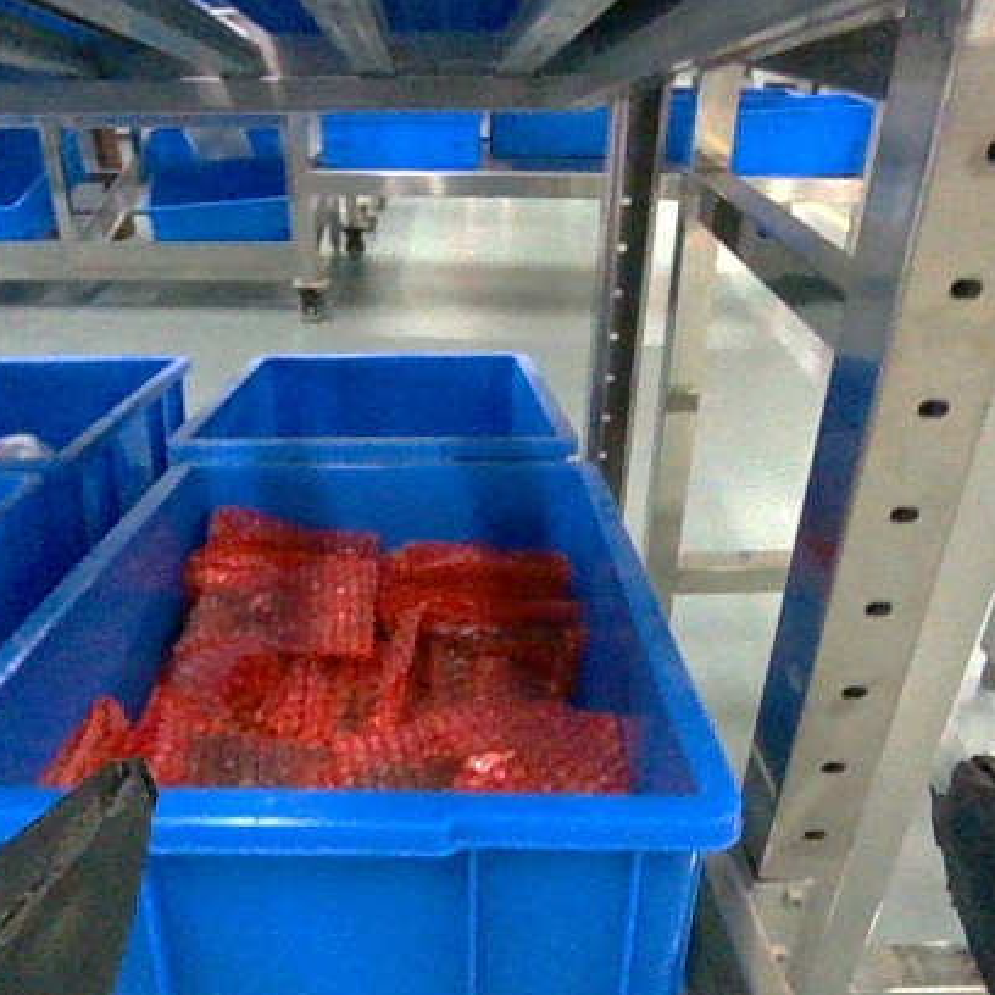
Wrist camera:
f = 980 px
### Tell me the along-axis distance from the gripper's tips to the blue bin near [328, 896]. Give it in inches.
7.8in

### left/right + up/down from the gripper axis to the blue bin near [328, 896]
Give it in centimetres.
6.2cm left / 24.5cm down

